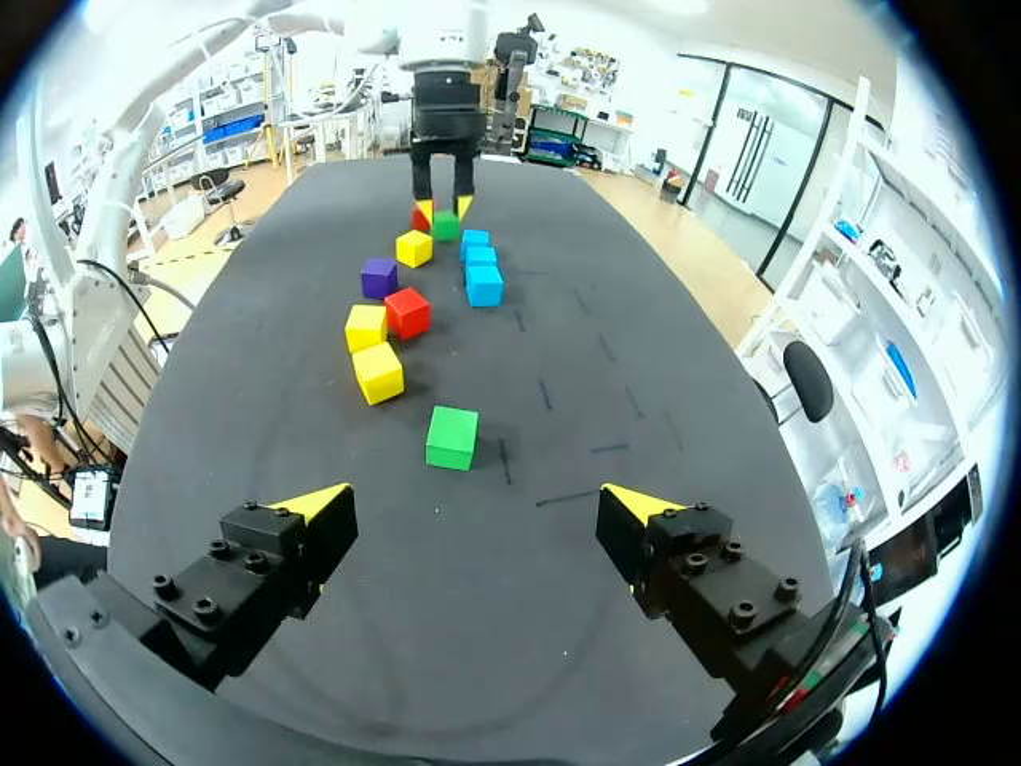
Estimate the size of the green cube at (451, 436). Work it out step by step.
Real span ≈ 4.1 cm
Edge pixels: (447, 468), (456, 408)
Apparent span = √((456 − 447)² + (468 − 408)²) = 61 px
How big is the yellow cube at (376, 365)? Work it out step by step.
Real span ≈ 3.9 cm
Edge pixels: (369, 348), (389, 397)
Apparent span = √((389 − 369)² + (397 − 348)²) = 53 px
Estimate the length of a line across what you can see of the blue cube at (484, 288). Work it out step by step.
Real span ≈ 4.3 cm
Edge pixels: (484, 265), (484, 307)
Apparent span = 307 − 265 = 42 px
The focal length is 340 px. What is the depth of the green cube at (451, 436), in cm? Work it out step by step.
Distance = focal length × real span ÷ apparent span = 340 × 4.1 ÷ 61 = 22.9 cm
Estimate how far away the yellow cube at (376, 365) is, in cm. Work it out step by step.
Distance = focal length × real span ÷ apparent span = 340 × 3.9 ÷ 53 = 25.0 cm
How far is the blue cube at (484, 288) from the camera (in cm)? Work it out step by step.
Distance = focal length × real span ÷ apparent span = 340 × 4.3 ÷ 42 = 34.8 cm
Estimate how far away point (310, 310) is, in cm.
30.6
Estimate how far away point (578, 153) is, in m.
3.39
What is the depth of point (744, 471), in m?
0.25
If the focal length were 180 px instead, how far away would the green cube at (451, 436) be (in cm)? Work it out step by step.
Distance = focal length × real span ÷ apparent span = 180 × 4.1 ÷ 61 = 12.1 cm
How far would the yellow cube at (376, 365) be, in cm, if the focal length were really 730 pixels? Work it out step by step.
Distance = focal length × real span ÷ apparent span = 730 × 3.9 ÷ 53 = 53.7 cm
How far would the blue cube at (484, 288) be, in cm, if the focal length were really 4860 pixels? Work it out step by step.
Distance = focal length × real span ÷ apparent span = 4860 × 4.3 ÷ 42 = 497.6 cm
